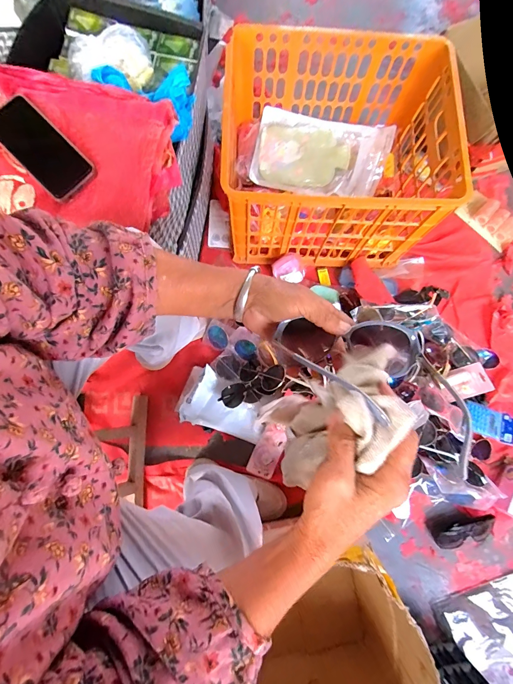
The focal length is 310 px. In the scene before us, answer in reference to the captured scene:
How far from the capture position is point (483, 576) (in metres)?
0.71

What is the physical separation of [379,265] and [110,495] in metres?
0.81

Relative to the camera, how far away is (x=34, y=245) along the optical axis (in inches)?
9.40

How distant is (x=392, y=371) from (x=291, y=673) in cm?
73.3

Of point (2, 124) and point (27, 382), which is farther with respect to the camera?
point (2, 124)

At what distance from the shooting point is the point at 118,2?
56.1 centimetres

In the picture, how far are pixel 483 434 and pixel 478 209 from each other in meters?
0.63

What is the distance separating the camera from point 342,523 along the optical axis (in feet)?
0.74

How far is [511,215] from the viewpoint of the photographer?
893 millimetres

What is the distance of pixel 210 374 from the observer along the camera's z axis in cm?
72.7

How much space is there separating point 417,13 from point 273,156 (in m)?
0.94

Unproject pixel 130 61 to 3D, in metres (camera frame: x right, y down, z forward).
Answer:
(-0.217, -0.483, 0.540)

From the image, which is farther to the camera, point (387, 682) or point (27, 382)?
point (387, 682)

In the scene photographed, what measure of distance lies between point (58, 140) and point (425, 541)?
1.04m

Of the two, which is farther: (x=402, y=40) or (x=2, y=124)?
(x=402, y=40)

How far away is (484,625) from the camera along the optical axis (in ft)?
2.24

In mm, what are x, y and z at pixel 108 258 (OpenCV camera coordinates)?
(-138, -77, 292)

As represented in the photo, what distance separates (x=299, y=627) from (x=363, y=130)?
1233 millimetres

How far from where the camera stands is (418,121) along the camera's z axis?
77.7cm

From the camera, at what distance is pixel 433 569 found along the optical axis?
0.70 m

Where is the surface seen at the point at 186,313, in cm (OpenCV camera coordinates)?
(-7.4, -3.0, 33.1)

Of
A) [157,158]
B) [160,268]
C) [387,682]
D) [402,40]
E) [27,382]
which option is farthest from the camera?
[402,40]

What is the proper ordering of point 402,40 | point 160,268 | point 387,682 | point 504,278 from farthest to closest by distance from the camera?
point 504,278, point 402,40, point 387,682, point 160,268
